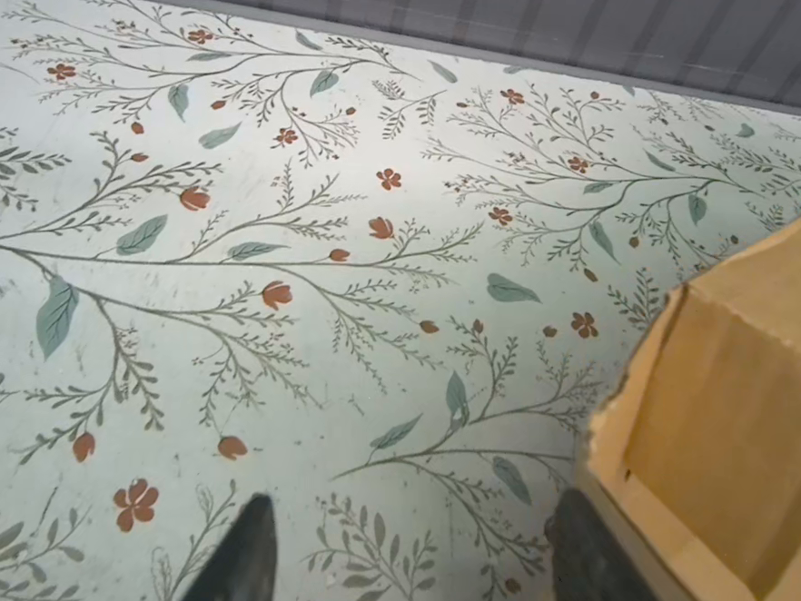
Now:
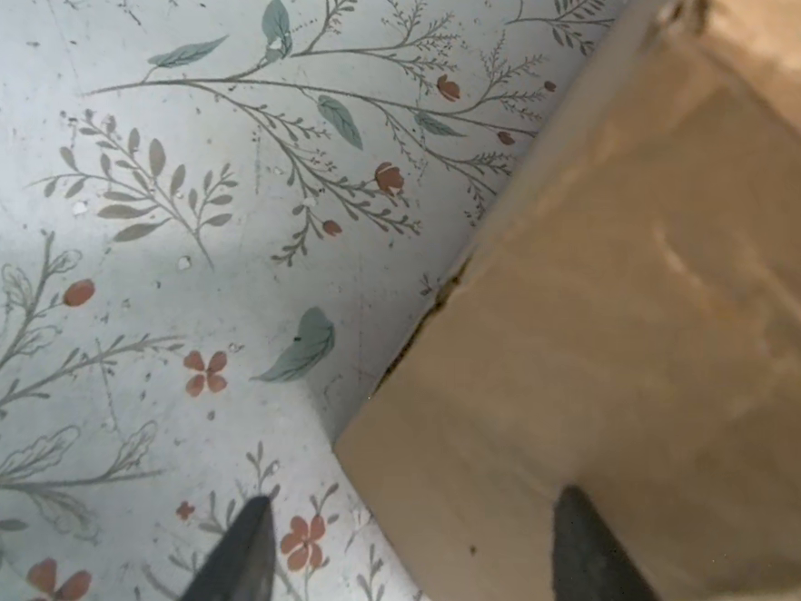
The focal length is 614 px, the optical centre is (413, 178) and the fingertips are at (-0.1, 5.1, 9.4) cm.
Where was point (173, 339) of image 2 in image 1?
out of view
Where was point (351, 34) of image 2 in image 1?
[514, 396]
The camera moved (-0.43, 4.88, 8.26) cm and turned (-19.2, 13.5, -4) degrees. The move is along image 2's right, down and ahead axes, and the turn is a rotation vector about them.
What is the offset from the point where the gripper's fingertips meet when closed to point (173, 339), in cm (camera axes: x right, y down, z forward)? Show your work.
Match in image 1: out of view, so can't triangulate
Depth by eye ≈ 16.8 cm
Right of the camera ≈ -6.6 cm
Down from the camera ≈ 4.1 cm
From the fingertips = (right, down, depth) - fingertips = (-6.6, 4.1, 16.8) - (-0.1, 5.1, 9.4) = (-6.5, -1.0, 7.4) cm
Would the fingertips close on that exact spot? no
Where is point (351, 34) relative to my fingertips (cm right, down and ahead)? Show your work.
Match in image 1: (514, 396)
Lens distortion: small, but non-square pixels can throw off triangulation
Depth by eye ≈ 24.3 cm
Right of the camera ≈ -2.4 cm
Down from the camera ≈ -5.3 cm
From the fingertips = (right, down, depth) - fingertips = (-2.4, -5.3, 24.3) - (-0.1, 5.1, 9.4) = (-2.3, -10.4, 14.9) cm
Would the fingertips close on that exact spot? no
